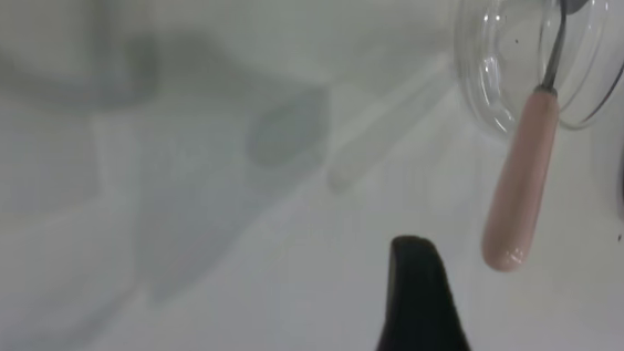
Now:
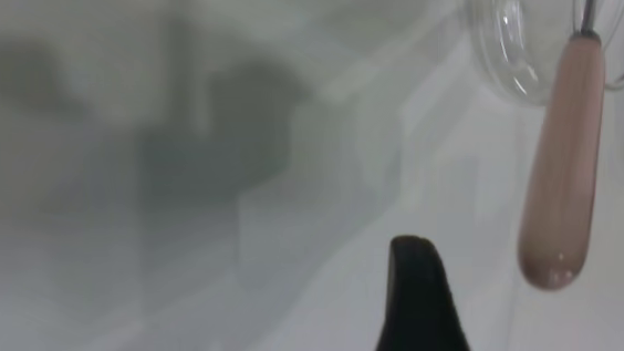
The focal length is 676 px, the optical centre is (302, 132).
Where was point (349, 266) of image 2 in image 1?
[352, 262]
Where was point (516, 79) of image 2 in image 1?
[496, 118]
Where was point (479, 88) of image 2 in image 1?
[464, 125]
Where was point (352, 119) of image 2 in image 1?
[361, 144]
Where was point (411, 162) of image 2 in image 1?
[406, 182]
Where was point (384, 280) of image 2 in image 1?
[380, 277]
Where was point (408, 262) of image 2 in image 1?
on the gripper
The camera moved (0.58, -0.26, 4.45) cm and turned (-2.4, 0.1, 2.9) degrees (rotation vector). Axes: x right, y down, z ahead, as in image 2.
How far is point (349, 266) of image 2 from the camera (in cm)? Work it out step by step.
Match in image 1: (352, 262)
Lens distortion: small
Corrected for the turn = (352, 262) rotated by (2.4, -0.1, -2.9) degrees = (356, 230)
Disparity in y = 230 - 266 = -36 px
Pixels from centre = 230 - 132 = 98 px
Depth = (focal length · move down - pixels from centre · move ahead) / disparity = (676 · (-0.26) - 98 · 4.45) / (-36) = (-175.76 - 436.1) / (-36) = -611.86 / (-36) = 17.0 cm
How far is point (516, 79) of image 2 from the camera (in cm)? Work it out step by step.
Match in image 1: (496, 118)
Lens distortion: small
Corrected for the turn = (496, 118) rotated by (2.4, -0.1, -2.9) degrees = (493, 80)
Disparity in x = 493 - 516 = -23 px
Pixels from centre = 493 - 302 = 191 px
Depth = (focal length · move right - pixels from centre · move ahead) / disparity = (676 · 0.58 - 191 · 4.45) / (-23) = (392.08 - 849.95) / (-23) = -457.87 / (-23) = 19.9 cm
